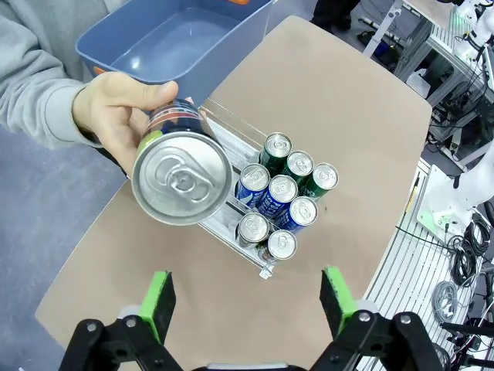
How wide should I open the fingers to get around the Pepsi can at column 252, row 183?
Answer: 4.9 cm.
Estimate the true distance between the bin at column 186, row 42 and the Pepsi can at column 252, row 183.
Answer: 28.6 cm.
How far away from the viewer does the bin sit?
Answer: 45.2 cm.
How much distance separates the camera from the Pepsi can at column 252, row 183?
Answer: 47.8 cm.
